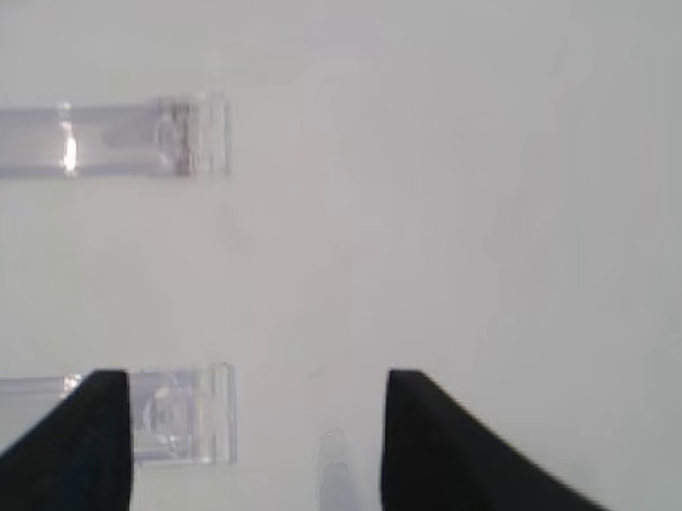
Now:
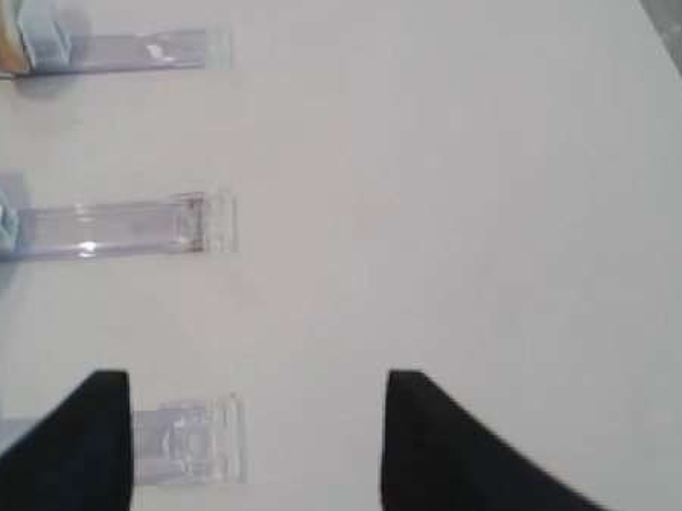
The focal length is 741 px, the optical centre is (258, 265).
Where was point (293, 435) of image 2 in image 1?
[291, 407]
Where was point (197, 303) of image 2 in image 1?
[184, 241]
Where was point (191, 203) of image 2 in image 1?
[174, 110]
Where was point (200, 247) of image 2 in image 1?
[185, 170]
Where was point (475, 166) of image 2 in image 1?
[517, 77]
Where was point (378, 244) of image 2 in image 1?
[396, 174]
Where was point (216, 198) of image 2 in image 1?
[206, 107]
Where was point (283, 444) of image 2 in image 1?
[280, 417]
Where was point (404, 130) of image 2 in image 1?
[435, 22]
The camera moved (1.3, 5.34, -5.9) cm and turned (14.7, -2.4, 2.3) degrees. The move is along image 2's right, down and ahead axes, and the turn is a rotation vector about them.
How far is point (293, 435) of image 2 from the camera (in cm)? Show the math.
Match in image 1: (291, 407)
Lens distortion: small
Without the rotation = (291, 407) rotated by (-14.7, 2.4, -2.3) degrees = (337, 618)
Disparity in y = 618 - 435 = 183 px
Pixels from centre = 618 - 265 = 353 px
Depth = (focal length * move down - pixels from centre * move ahead) / disparity = (741 * 5.34 - 353 * (-5.9)) / 183 = (3956.94 - (-2082.7)) / 183 = 6039.64 / 183 = 33.0 cm
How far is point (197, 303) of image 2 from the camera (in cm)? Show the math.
Match in image 1: (184, 241)
Lens distortion: small
Without the rotation = (184, 241) rotated by (-14.7, 2.4, -2.3) degrees = (217, 436)
Disparity in y = 436 - 303 = 133 px
Pixels from centre = 436 - 265 = 171 px
Depth = (focal length * move down - pixels from centre * move ahead) / disparity = (741 * 5.34 - 171 * (-5.9)) / 133 = (3956.94 - (-1008.9)) / 133 = 4965.84 / 133 = 37.3 cm
